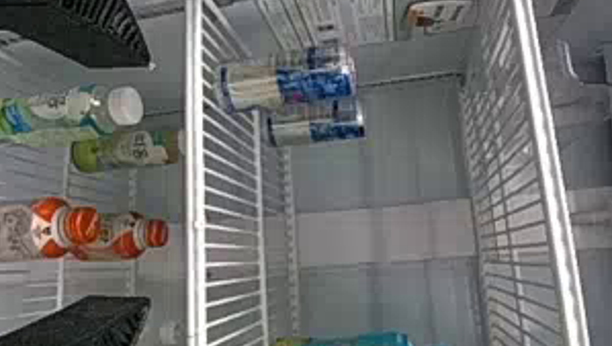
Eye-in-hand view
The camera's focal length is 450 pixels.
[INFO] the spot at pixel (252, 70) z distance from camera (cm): 42.2
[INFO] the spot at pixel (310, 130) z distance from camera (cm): 56.1
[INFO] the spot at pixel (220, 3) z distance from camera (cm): 46.1
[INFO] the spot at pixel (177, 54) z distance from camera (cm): 55.6
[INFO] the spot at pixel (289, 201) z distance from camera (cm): 69.7
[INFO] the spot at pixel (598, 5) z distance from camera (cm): 50.6
